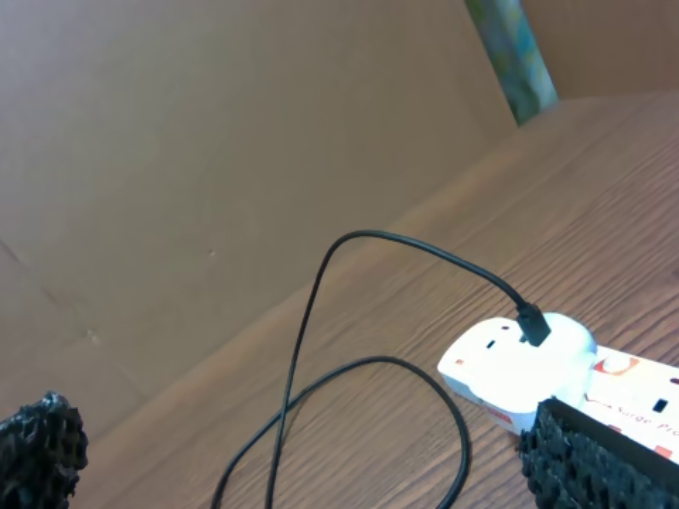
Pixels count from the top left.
In this image, is the cardboard wall seen at [147, 170] over 10 in away from the camera?
=> yes
Which is closest to the camera between the surface at [586, 273] and the surface at [310, 241]?
=> The surface at [586, 273] is in front.
Of the surface at [648, 455] and the surface at [306, 113], which one is farther from the camera?
=> That would be the surface at [306, 113].
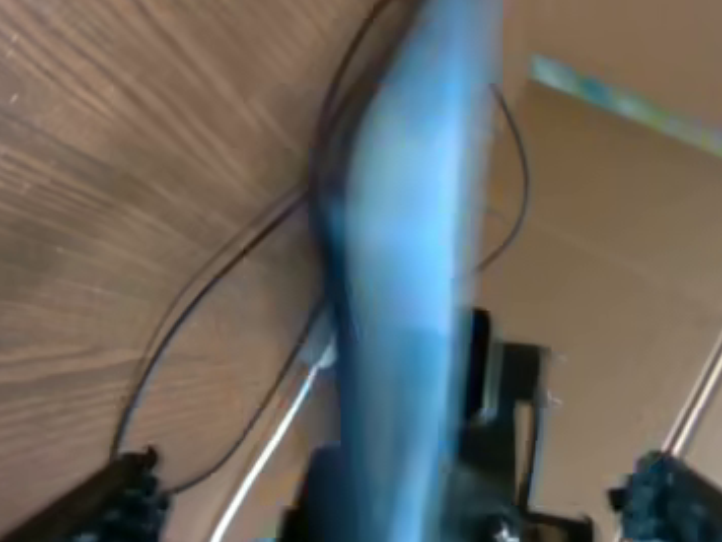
In this image, is the surface at [643, 199] over 20 in away from the camera?
=> yes
Which is closest to the camera between the surface at [698, 171] and the surface at [339, 104]?
=> The surface at [339, 104] is in front.
Of the surface at [706, 514] and the surface at [550, 264], which one is farther from the camera?
=> That would be the surface at [550, 264].
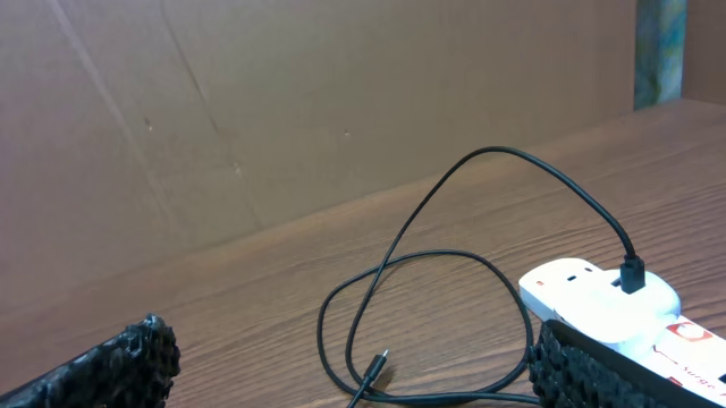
In this image, is the black plug seen at [632, 273] over 14 in away from the camera?
=> no
Which is closest to the camera between the surface at [74, 331] and the surface at [607, 306]?
=> The surface at [607, 306] is in front.
Of the surface at [279, 241] and the surface at [565, 269], which one is farther from the camera?
=> That would be the surface at [279, 241].
